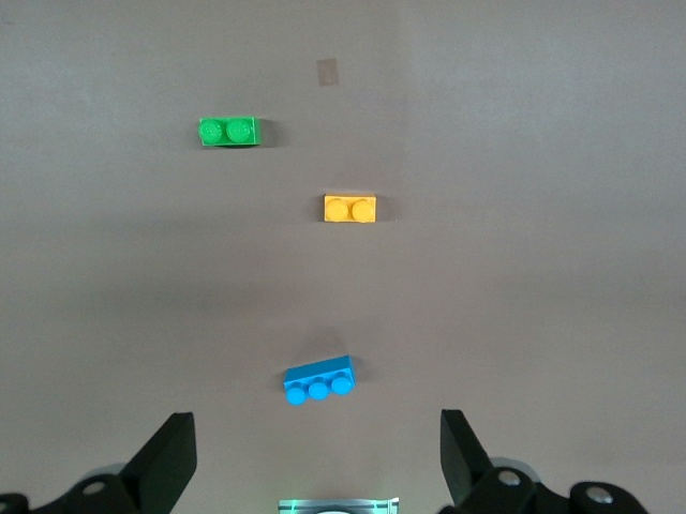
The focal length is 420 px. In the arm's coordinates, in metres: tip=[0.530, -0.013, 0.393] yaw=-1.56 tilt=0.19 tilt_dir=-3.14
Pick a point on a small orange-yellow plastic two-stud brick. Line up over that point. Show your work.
Small orange-yellow plastic two-stud brick: pixel (341, 208)
Where the gripper would land: (338, 224)
Offset right in the picture: about 0.005 m
Offset up in the picture: about 0.029 m
Picture right, in the arm's axes = (cos(yaw), sin(yaw)) = (cos(-1.56), sin(-1.56)) = (0.011, -1.000)
Picture up, in the arm's axes = (-sin(yaw), cos(yaw)) = (1.000, 0.011)
Move = offset right * picture right + offset up * picture up = 0.005 * (0.011, -1.000) + 0.029 * (1.000, 0.011) = (0.029, -0.005) m
Goal = tip + move = (0.530, -0.013) + (0.029, -0.005) = (0.559, -0.018) m
Length of the move = sqrt(0.029^2 + (-0.005)^2) = 0.029 m
Lined up before the move (within 0.02 m)? 0.029 >= 0.02, so no
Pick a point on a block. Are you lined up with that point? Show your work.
Block: pixel (313, 380)
Where the gripper would land: (338, 224)
Offset right in the picture: about -0.038 m
Offset up in the picture: about -0.209 m
Picture right, in the arm's axes = (cos(yaw), sin(yaw)) = (cos(-1.56), sin(-1.56)) = (0.011, -1.000)
Picture up, in the arm's axes = (-sin(yaw), cos(yaw)) = (1.000, 0.011)
Move = offset right * picture right + offset up * picture up = -0.038 * (0.011, -1.000) + (-0.209) * (1.000, 0.011) = (-0.209, 0.036) m
Goal = tip + move = (0.530, -0.013) + (-0.209, 0.036) = (0.321, 0.023) m
Length of the move = sqrt((-0.209)^2 + 0.036^2) = 0.212 m
Lined up (within 0.02 m)? 0.212 >= 0.02, so no
